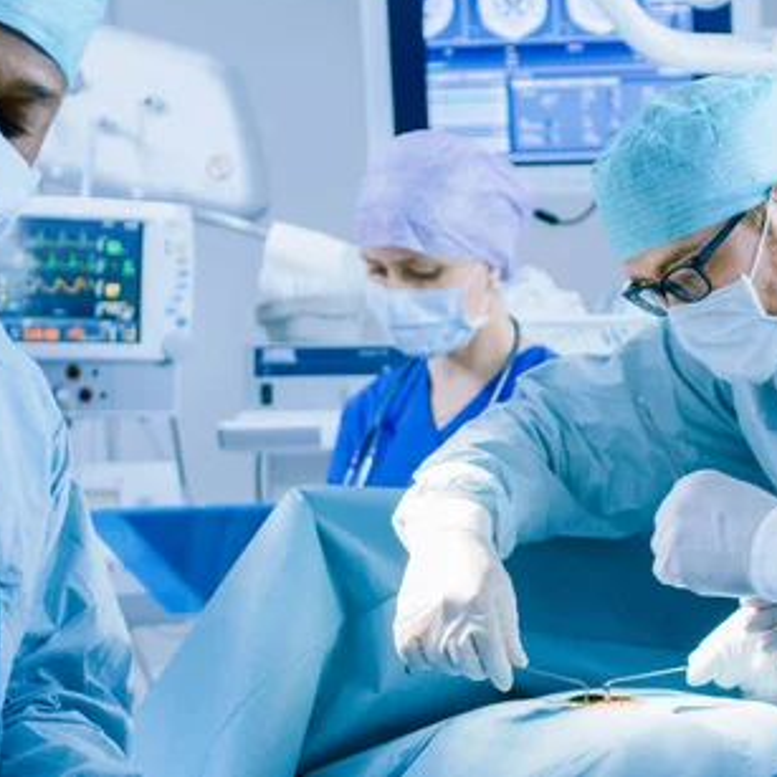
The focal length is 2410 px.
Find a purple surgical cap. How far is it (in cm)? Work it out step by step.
Position in the image: (444, 201)
Edge pixels: (363, 183), (530, 216)
Size in the image = √((530 - 363)² + (216 - 183)²) = 170 px
Actual size ≈ 22.2 cm
Depth = focal length · actual size / size in the image = 2410 · 22.2 / 170 = 314.7 cm
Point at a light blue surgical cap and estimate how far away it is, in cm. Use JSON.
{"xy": [702, 158], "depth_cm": 232.7}
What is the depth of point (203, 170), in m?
3.898
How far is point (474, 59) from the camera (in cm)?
397.6
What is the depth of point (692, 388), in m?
2.436
